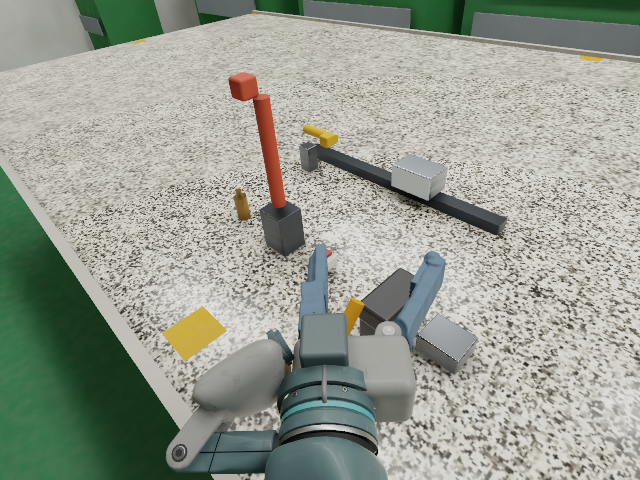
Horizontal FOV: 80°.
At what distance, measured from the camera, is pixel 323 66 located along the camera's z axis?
5.074ft

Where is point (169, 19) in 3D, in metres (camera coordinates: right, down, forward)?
(-2.167, -3.174, 5.509)

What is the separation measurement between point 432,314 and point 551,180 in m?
0.467

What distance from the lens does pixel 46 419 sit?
4.507 ft

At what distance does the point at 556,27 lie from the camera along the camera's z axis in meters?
2.298

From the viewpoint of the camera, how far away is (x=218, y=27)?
2323mm

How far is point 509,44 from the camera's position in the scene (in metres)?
1.575

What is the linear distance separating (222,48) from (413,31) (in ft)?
3.083

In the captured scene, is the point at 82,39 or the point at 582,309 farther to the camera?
the point at 82,39

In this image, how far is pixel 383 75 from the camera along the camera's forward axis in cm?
140.6

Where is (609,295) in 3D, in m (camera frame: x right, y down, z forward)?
(0.425, 0.082, 0.562)

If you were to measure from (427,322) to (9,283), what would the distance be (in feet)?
7.320

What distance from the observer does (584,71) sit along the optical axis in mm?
1289

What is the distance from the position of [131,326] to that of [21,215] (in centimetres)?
247.5

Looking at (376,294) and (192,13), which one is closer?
(376,294)

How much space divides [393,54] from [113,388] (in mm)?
1737

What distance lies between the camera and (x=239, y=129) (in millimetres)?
1122

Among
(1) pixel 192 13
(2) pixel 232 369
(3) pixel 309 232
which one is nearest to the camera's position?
(2) pixel 232 369

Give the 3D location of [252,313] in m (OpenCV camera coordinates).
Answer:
(-0.103, 0.112, 0.584)

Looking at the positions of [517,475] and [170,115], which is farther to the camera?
[170,115]

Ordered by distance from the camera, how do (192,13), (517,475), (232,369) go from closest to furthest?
(232,369) → (517,475) → (192,13)

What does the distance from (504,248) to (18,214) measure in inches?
113.31

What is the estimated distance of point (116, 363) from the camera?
1.534m
